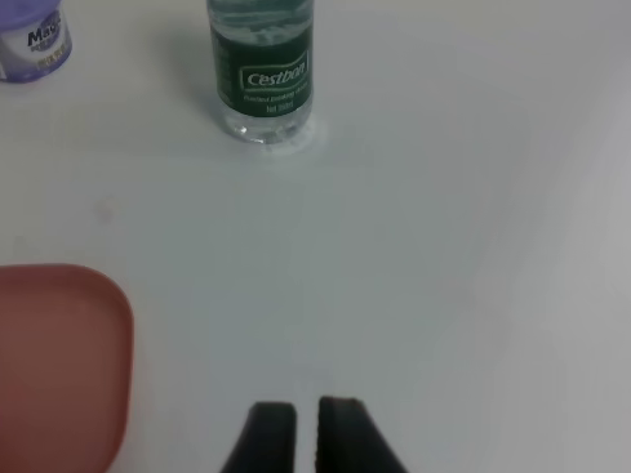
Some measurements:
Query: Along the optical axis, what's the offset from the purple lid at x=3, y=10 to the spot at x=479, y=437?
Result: Roughly -9.3 cm.
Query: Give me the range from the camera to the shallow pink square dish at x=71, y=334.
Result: I'd say 39.4 cm.
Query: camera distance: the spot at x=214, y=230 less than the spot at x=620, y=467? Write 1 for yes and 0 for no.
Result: 0
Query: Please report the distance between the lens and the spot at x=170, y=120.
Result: Maybe 49.5 cm.
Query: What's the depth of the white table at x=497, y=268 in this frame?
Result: Around 43.2 cm.
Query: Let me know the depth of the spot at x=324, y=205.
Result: Around 45.6 cm.
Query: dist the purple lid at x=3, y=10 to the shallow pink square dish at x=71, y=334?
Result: I get 20.3 cm.
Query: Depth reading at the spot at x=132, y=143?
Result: Approximately 48.1 cm.
